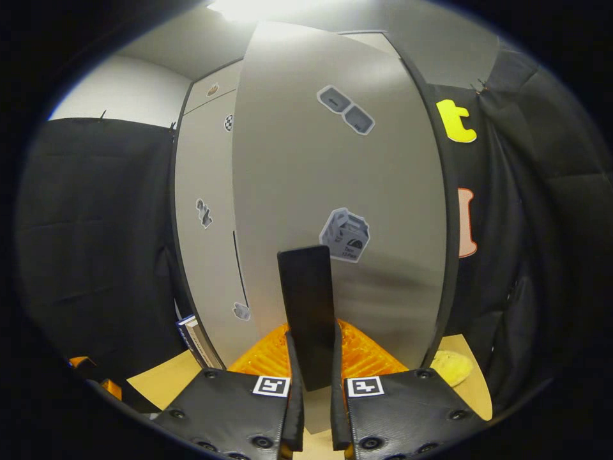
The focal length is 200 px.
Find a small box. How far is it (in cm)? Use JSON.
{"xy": [344, 234], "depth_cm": 15.1}
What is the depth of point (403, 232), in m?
0.15
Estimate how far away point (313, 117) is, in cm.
13.6
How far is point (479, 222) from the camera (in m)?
0.51
